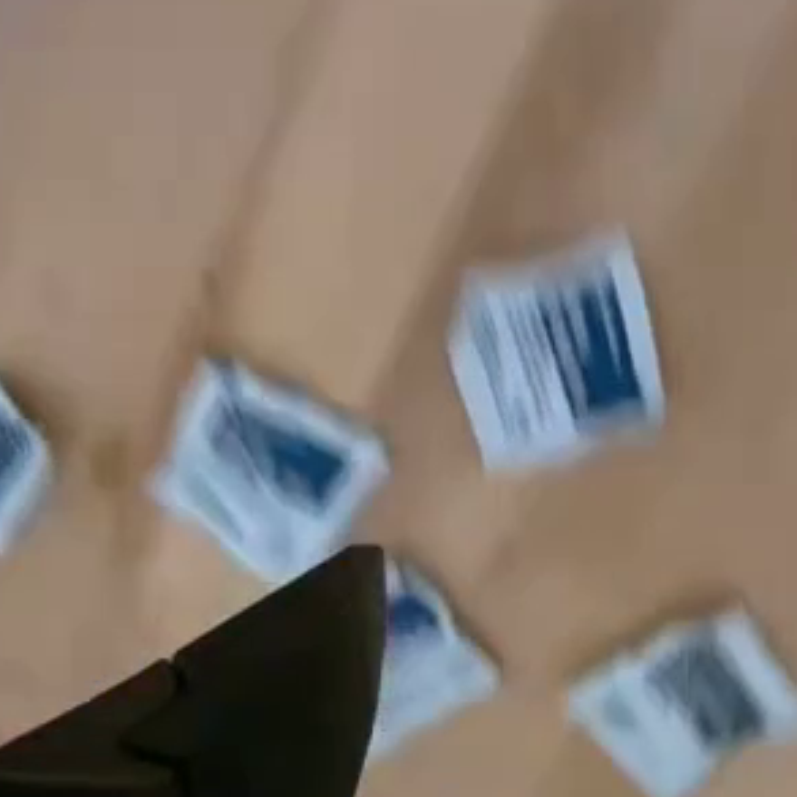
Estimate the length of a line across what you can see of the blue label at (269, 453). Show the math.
Physical size ≈ 3.2 cm
Edge pixels: (216, 429), (335, 483)
Apparent size = √((335 − 216)² + (483 − 429)²) = 131 px
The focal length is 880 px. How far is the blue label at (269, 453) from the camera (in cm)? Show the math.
Distance = focal length × physical size / apparent size = 880 × 3.2 / 131 = 21.5 cm
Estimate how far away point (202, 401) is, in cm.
21.8
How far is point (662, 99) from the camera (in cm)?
18.9
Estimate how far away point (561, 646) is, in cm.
24.2
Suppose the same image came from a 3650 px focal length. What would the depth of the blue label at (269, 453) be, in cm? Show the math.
Distance = focal length × physical size / apparent size = 3650 × 3.2 / 131 = 89.2 cm
